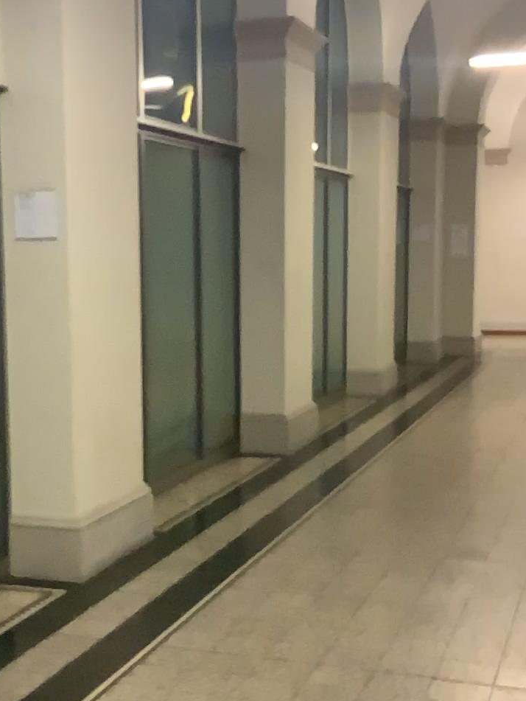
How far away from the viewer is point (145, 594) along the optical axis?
4.93 meters

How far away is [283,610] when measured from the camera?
15.6ft

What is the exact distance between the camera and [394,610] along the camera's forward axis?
4733 mm

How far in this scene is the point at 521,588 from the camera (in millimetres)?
4998
